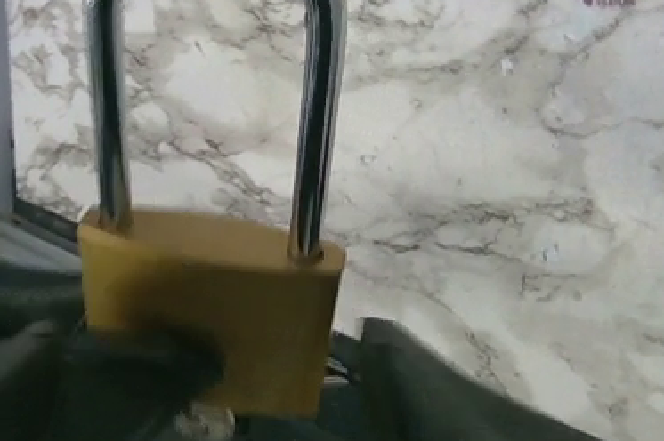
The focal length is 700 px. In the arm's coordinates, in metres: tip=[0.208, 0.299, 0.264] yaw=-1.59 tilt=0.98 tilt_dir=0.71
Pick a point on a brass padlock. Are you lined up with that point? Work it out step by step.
Brass padlock: at (244, 285)
Where the gripper would land if lowered vertically: (217, 335)
Gap right in the image ≈ 0.008 m
Gap up in the image ≈ 0.013 m
Image right, in the arm's axes = (cos(yaw), sin(yaw)) = (cos(-1.59), sin(-1.59)) = (-0.019, -1.000)
Image up, in the arm's axes = (-sin(yaw), cos(yaw)) = (1.000, -0.019)
Move = gap right * image right + gap up * image up = 0.008 * (-0.019, -1.000) + 0.013 * (1.000, -0.019) = (0.013, -0.008) m
Target = tip + move = (0.208, 0.299) + (0.013, -0.008) = (0.221, 0.291) m
Length of the move = sqrt(0.013^2 + (-0.008)^2) = 0.015 m
Lined up (within 0.02 m)? 0.015 < 0.02, so yes
